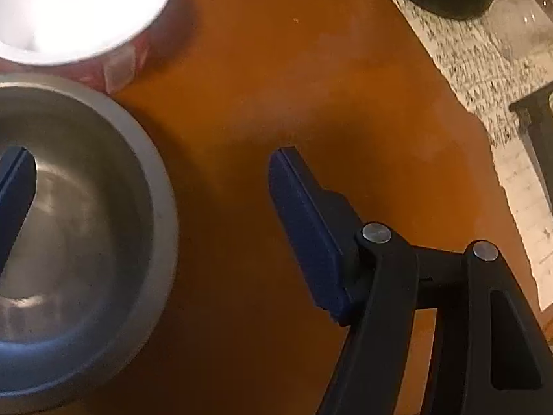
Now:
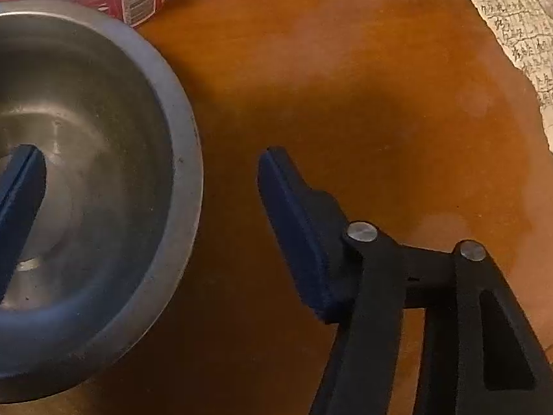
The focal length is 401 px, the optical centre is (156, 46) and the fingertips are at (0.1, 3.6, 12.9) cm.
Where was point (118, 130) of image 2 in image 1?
[103, 185]
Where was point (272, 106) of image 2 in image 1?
[242, 162]
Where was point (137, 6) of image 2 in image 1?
[118, 75]
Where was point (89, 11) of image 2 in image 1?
[74, 83]
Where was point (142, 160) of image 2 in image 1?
[125, 211]
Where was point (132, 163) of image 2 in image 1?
[116, 213]
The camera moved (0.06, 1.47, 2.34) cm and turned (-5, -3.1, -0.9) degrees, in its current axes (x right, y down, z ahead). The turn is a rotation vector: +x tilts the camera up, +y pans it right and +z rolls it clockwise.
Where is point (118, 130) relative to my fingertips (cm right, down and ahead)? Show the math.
Match in image 1: (103, 185)
Lens distortion: too large to triangulate
Depth by eye ≈ 14.7 cm
Right of the camera = (x − centre x) × depth / focal length = (118 − 156) × 14.7 / 401 = -1.4 cm
Down from the camera = (y − centre y) × depth / focal length = (130 − 46) × 14.7 / 401 = 3.1 cm
Offset = (right, down, depth) − fingertips = (-1.4, 3.1, 14.7) − (0.1, 3.6, 12.9) = (-1.5, -0.5, 1.8) cm
Between the fingers? no
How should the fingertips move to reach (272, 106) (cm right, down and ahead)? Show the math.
Match in image 1: (242, 162)
Lens distortion: too large to triangulate
Depth by eye ≈ 16.4 cm
Right of the camera ≈ 5.0 cm
Down from the camera ≈ 2.6 cm
Offset = (right, down, depth) − fingertips = (5.0, 2.6, 16.4) − (0.1, 3.6, 12.9) = (4.9, -1.0, 3.5) cm
Between the fingers? no
